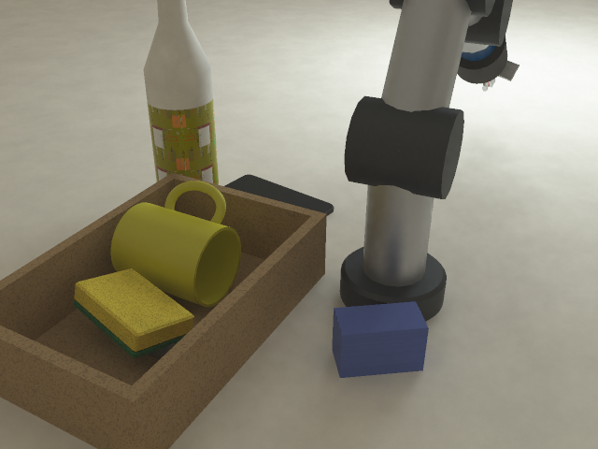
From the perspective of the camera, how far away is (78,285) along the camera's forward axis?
602 mm

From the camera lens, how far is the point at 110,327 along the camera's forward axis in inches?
22.65

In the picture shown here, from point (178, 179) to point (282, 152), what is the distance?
0.902ft

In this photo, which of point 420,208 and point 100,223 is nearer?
point 420,208

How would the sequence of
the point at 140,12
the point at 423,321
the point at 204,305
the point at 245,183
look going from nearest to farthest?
the point at 423,321, the point at 204,305, the point at 245,183, the point at 140,12

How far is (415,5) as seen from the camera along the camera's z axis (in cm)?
58.0

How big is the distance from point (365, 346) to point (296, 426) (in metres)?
0.09

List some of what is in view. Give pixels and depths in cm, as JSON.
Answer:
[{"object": "sponge", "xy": [133, 311], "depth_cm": 58.0}, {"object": "block", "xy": [378, 339], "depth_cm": 56.5}, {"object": "mug", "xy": [179, 248], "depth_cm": 62.5}]

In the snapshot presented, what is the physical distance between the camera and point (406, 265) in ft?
2.07

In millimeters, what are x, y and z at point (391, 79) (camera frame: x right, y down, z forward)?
(81, -127, 586)

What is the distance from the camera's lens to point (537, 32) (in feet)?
5.17

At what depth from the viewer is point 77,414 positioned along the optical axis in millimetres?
504

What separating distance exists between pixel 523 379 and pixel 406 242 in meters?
0.16

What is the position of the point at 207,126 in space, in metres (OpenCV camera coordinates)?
(-0.105, -0.112, 0.758)

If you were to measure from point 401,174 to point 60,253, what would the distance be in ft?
1.07

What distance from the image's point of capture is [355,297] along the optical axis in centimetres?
64.4

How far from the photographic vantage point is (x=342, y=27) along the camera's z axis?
1621 mm

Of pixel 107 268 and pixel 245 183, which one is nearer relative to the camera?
pixel 107 268
